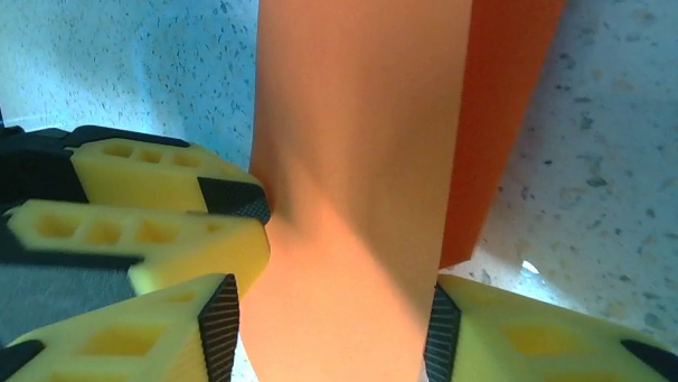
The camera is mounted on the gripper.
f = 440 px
The distance from the fingertips to the paper at x=365, y=83 is 5 centimetres.
